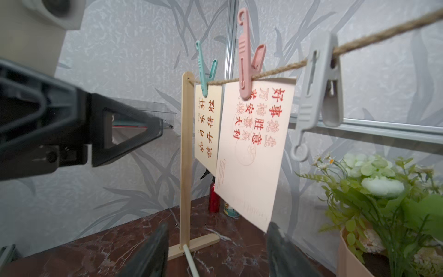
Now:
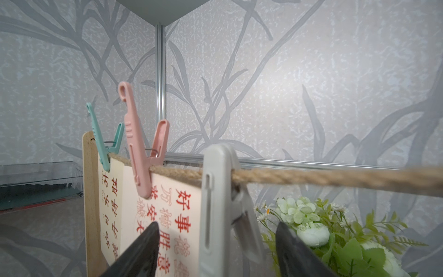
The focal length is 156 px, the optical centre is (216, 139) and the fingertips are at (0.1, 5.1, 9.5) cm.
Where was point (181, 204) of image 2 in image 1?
[275, 98]
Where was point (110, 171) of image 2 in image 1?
[207, 96]
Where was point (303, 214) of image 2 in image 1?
[374, 167]
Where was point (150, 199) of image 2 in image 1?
[249, 100]
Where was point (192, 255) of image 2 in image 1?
[280, 131]
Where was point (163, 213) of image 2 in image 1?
[260, 106]
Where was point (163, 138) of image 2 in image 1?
[260, 59]
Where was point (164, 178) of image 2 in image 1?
[263, 82]
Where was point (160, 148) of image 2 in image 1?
[258, 66]
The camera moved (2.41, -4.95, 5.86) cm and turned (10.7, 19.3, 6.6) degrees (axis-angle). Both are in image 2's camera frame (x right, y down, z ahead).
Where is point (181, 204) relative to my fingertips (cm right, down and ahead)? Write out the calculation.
Match in image 1: (275, 98)
Lens distortion: small, but non-square pixels can throw off triangulation
Depth by eye ~ 9.7 cm
Right of the camera ~ -2.2 cm
Down from the camera ~ 3.8 cm
From the fingertips = (right, down, depth) - fingertips = (-2.2, 3.8, 9.7) - (0.1, 5.1, 9.5) = (-2.3, -1.3, 0.2) cm
Would closing now pinch that exact spot? maybe
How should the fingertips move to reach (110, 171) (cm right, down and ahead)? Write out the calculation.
Match in image 1: (207, 96)
Lens distortion: small, but non-square pixels can throw off triangulation
Depth by eye ~ 19.2 cm
Right of the camera ~ -13.1 cm
Down from the camera ~ 3.7 cm
From the fingertips = (right, down, depth) - fingertips = (-13.1, 3.7, 19.2) - (0.1, 5.1, 9.5) = (-13.2, -1.4, 9.7) cm
Would closing now pinch that exact spot? no
